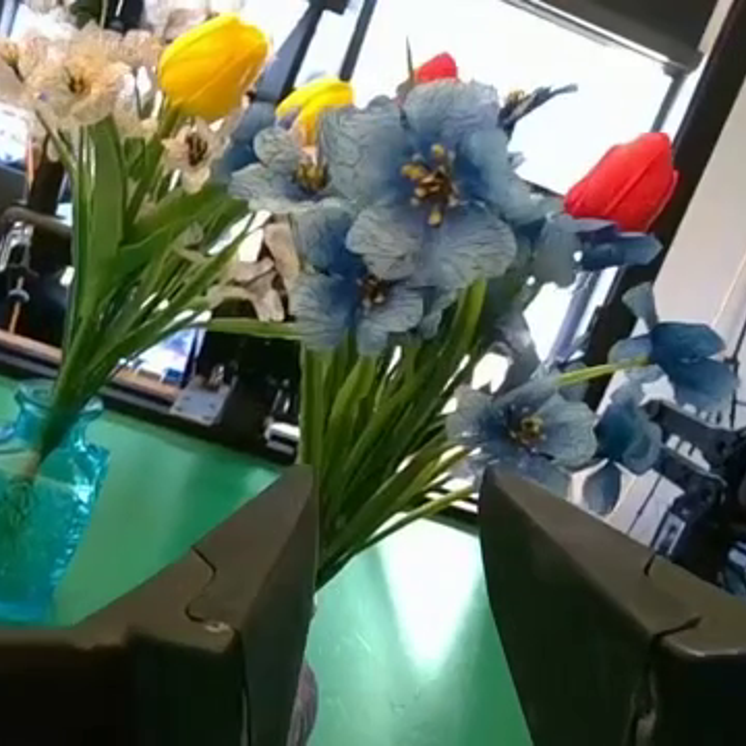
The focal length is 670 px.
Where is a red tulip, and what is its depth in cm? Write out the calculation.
Pixel: (624, 189)
Endpoints: (601, 158), (657, 214)
Size in the image = √((657 - 601)² + (214 - 158)²) = 79 px
True size ≈ 2.7 cm
Depth = focal length · true size / size in the image = 670 · 2.7 / 79 = 22.9 cm
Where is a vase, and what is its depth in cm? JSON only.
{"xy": [25, 496], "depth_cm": 33.9}
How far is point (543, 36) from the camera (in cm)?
266.5
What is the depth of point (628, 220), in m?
0.22
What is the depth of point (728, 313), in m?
3.04
